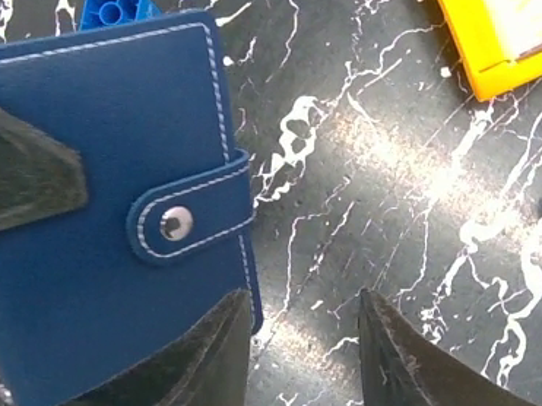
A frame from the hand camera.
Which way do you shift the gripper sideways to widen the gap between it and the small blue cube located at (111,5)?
right
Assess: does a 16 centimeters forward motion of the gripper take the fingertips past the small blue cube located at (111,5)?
no
